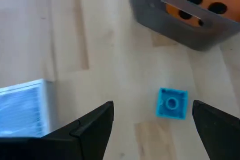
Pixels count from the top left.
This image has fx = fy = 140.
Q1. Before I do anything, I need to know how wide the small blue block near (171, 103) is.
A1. 3.4 centimetres.

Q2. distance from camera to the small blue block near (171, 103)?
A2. 16.1 centimetres.

